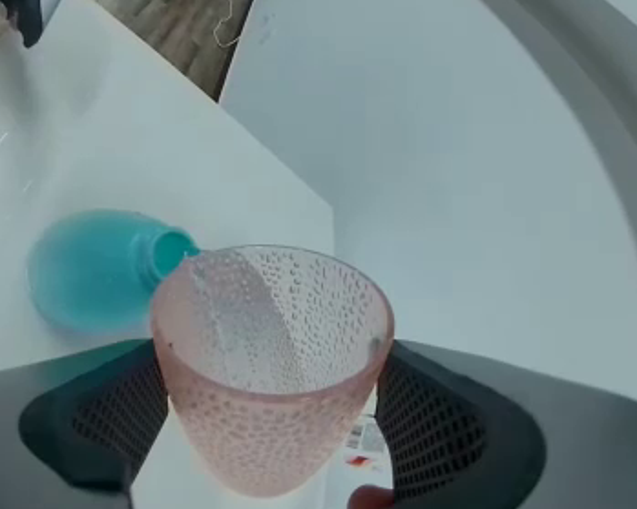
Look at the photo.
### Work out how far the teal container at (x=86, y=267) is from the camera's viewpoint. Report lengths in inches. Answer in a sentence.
Its depth is about 4.0 inches.

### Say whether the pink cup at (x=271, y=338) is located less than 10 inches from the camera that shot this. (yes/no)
Yes

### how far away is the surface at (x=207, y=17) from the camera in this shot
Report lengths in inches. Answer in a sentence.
It's roughly 49.7 inches from the lens.

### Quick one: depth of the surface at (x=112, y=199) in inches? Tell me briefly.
7.7 inches.

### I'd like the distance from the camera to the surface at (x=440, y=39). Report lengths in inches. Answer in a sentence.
That's 25.3 inches.

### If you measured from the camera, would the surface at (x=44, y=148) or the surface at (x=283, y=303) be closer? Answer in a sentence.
Pretty sure it's the surface at (x=283, y=303).

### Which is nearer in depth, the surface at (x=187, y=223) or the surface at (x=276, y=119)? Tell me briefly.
The surface at (x=187, y=223), I think.

